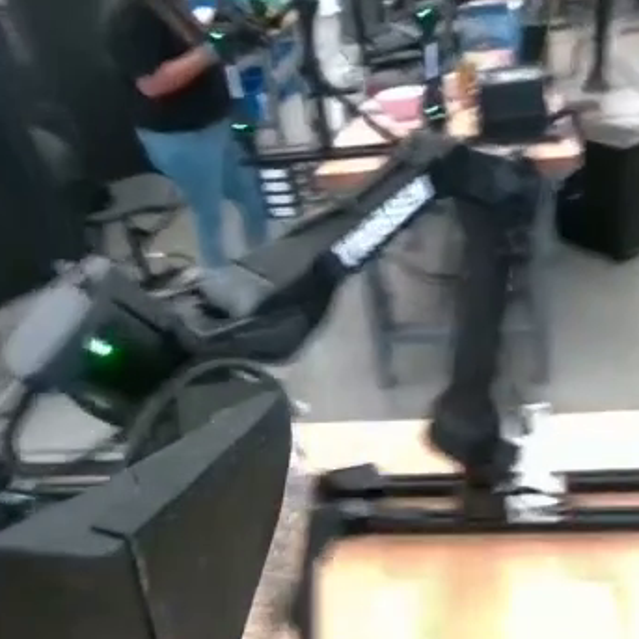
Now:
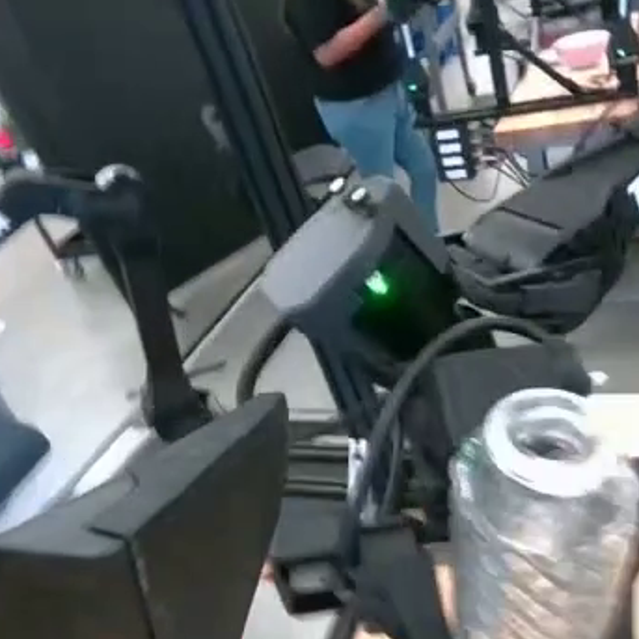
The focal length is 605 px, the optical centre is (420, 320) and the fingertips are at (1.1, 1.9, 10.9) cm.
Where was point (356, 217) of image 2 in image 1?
[79, 295]
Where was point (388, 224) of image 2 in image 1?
[105, 299]
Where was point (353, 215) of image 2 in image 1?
[77, 293]
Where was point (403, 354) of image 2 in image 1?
[135, 396]
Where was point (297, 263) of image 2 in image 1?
[28, 335]
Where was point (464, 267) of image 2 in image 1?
[187, 322]
